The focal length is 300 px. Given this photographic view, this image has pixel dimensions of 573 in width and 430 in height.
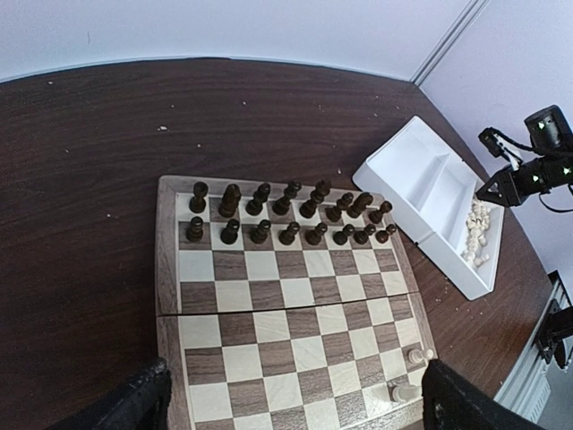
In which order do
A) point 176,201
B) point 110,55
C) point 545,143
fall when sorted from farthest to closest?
point 110,55
point 545,143
point 176,201

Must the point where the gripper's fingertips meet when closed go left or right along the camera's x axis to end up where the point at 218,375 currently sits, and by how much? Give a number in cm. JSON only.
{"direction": "left", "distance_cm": 6.2}

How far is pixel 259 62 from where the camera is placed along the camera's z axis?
516 mm

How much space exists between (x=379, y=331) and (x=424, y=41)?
2.611 feet

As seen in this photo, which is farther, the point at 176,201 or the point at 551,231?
the point at 551,231

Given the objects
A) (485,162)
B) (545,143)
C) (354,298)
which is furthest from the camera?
(485,162)

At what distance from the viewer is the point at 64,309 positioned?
0.674ft

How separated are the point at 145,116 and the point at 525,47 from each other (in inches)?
34.78

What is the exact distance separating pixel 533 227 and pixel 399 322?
60.7 centimetres

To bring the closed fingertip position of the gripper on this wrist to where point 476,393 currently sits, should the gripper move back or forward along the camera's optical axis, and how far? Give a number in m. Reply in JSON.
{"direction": "back", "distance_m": 0.028}

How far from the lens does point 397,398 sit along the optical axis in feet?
0.837

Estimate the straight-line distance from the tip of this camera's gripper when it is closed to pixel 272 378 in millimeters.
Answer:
156

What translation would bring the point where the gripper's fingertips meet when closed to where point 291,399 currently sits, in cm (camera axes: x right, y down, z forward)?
(-0.4, 9.5, 13.1)

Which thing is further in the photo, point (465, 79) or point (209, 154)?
point (465, 79)

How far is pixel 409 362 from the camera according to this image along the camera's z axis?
0.930ft

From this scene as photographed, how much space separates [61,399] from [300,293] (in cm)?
24.0

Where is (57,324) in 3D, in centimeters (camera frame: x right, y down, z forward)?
(-20.6, 8.8, 19.6)

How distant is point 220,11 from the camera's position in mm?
418

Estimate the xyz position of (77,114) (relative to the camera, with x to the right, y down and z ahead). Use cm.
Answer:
(-28.5, -14.3, 30.7)

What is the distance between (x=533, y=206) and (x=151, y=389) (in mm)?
856

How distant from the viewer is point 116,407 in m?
0.059

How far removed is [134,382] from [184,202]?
0.748 ft

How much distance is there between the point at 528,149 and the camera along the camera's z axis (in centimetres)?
38.6

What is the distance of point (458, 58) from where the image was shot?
71.2 cm

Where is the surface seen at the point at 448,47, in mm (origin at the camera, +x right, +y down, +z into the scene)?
(463, -527, 718)

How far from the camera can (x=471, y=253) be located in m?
0.453
